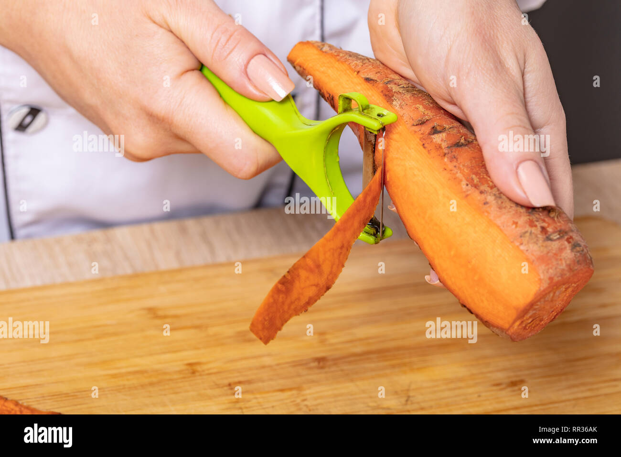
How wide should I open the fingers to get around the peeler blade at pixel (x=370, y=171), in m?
0.009 m
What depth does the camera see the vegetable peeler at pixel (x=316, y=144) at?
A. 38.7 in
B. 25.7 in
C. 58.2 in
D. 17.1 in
D
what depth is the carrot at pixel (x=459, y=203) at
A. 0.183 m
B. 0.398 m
B
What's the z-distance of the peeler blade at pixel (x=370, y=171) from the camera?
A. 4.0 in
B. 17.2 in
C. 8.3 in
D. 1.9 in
B
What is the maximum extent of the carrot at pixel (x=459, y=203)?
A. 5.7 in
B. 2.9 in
A
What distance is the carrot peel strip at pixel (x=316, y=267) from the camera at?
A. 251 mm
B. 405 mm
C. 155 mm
B
